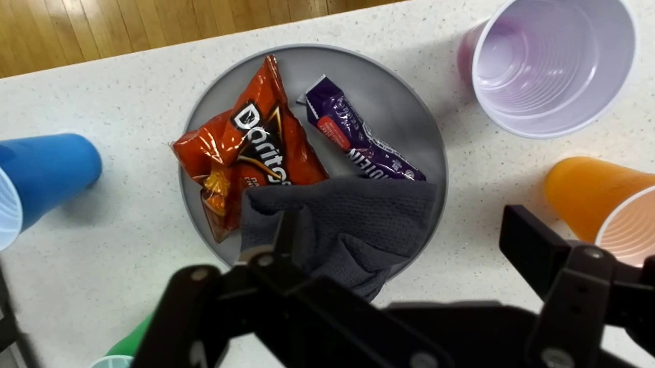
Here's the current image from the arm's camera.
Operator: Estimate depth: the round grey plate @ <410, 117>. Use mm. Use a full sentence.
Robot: Along the camera's viewing axis, the round grey plate @ <410, 117> is 344 mm out.
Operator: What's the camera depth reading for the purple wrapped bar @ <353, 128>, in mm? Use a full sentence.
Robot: The camera sees the purple wrapped bar @ <353, 128> at a depth of 331 mm.
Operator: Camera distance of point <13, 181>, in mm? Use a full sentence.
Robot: Looking through the camera, point <13, 181> is about 279 mm away.
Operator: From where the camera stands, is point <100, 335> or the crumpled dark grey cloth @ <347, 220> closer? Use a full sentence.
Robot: Between point <100, 335> and the crumpled dark grey cloth @ <347, 220>, the lens is nearest to the crumpled dark grey cloth @ <347, 220>.
